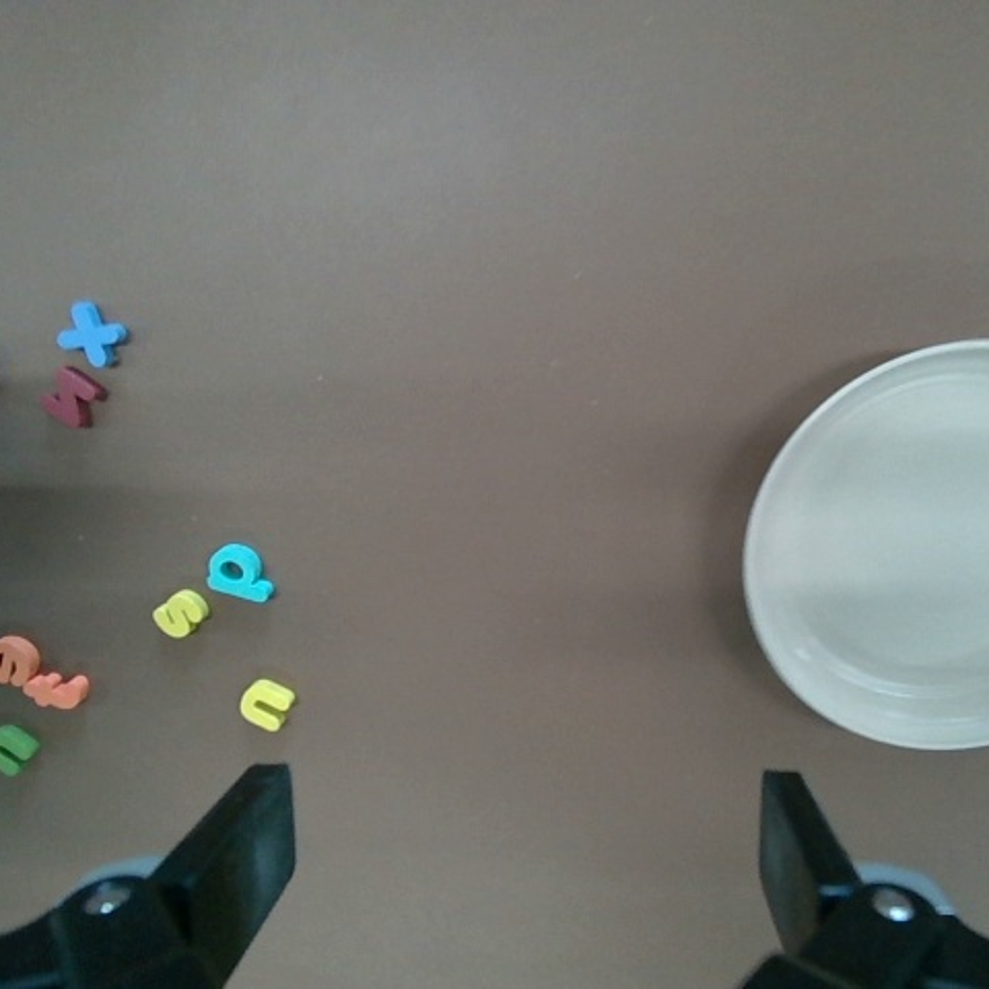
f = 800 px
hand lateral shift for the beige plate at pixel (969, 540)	197 millimetres right
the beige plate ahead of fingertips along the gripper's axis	220 millimetres
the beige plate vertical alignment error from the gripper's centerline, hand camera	13 millimetres up
